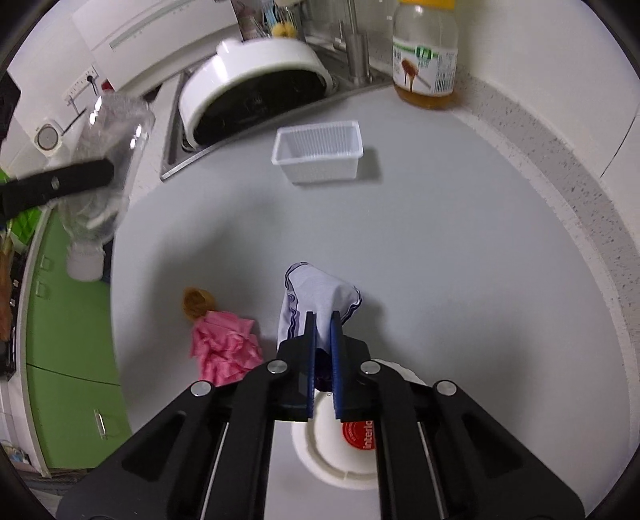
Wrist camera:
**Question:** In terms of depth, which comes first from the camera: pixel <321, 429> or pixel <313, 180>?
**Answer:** Pixel <321, 429>, I think.

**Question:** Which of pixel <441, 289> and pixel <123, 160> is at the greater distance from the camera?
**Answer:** Pixel <441, 289> is the more distant one.

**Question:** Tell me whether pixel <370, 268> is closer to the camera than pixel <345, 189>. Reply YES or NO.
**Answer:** YES

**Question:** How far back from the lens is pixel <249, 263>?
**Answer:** Maybe 20.6 cm.

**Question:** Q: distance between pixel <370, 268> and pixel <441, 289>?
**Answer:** approx 5.8 cm

